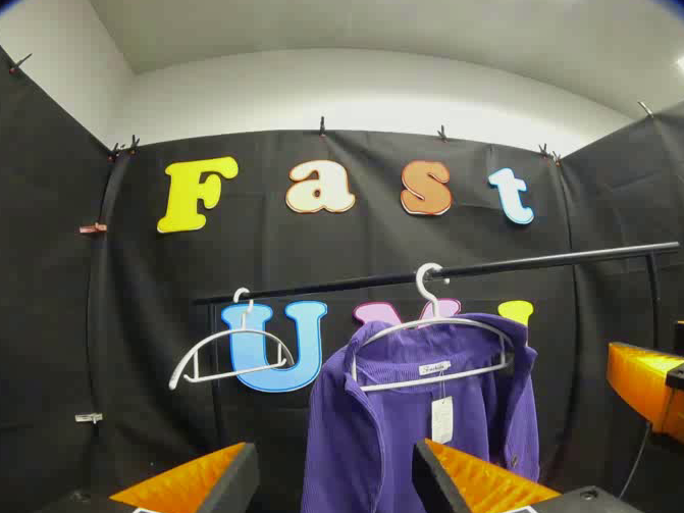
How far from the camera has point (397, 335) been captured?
17.39 inches

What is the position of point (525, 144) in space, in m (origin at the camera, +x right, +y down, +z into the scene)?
(0.741, -0.543, 1.110)

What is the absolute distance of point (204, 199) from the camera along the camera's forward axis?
1033mm

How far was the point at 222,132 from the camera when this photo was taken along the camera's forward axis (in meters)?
1.182

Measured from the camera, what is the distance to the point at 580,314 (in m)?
0.918

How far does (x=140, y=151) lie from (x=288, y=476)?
1.475m

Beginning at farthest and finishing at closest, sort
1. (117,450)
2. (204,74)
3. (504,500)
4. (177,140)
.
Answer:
1. (204,74)
2. (177,140)
3. (117,450)
4. (504,500)

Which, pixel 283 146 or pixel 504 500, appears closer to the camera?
pixel 504 500

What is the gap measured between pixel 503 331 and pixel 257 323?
2.256 feet

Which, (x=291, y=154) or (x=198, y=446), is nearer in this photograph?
(x=198, y=446)

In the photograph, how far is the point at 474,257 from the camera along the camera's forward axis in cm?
97.2

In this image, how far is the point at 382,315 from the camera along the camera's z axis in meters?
0.917

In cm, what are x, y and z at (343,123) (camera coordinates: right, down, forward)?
(0.7, -59.5, 118.9)

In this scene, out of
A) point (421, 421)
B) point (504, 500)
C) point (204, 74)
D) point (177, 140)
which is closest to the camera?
point (504, 500)

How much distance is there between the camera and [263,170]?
3.555 ft

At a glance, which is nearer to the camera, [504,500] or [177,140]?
[504,500]

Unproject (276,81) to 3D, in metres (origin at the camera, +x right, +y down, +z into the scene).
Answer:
(-0.313, -1.010, 1.394)

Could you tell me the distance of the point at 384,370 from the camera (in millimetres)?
433

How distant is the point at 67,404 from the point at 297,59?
209.0 cm

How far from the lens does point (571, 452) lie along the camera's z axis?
0.759 metres

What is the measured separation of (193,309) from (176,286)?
10.6 centimetres

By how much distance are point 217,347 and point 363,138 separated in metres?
0.961

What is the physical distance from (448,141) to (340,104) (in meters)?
0.549
